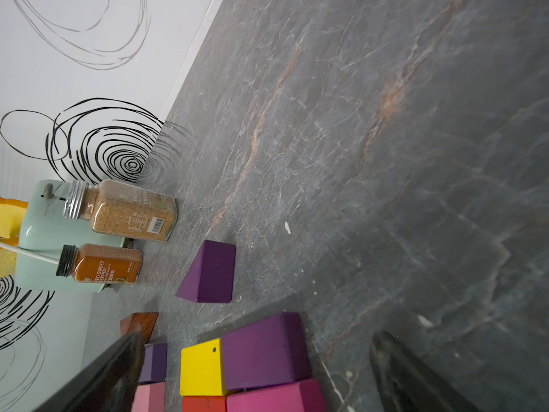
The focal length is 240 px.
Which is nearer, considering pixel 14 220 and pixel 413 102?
pixel 413 102

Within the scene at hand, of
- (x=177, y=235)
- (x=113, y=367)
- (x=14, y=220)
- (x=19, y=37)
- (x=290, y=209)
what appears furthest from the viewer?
(x=14, y=220)

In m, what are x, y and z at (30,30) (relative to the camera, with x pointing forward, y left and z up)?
(0.364, 0.402, 0.269)

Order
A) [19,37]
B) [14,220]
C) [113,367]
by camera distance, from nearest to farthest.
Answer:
[113,367], [19,37], [14,220]

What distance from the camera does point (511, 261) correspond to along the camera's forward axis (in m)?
0.081

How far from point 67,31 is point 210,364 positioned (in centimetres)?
53.0

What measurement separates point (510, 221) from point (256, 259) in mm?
129

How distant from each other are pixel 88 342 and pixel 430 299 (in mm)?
783

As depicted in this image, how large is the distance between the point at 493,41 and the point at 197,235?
0.242 meters

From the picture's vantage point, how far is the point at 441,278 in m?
0.092

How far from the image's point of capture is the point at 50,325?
0.635m

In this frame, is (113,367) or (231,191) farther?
(231,191)

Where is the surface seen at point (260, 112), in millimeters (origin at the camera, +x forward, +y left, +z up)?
(211, 13, 77)

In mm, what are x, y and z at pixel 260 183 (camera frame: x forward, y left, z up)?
(188, 12, 17)

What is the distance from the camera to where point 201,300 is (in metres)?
0.164

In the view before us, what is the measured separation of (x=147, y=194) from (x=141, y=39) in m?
0.299

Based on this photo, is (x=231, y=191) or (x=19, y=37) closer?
(x=231, y=191)

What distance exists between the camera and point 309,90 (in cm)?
16.9

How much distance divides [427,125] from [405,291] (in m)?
0.066

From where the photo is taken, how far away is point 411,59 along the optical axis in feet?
0.395

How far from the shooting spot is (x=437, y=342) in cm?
8.9

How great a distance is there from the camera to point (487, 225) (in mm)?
87

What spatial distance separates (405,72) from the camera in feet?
0.396
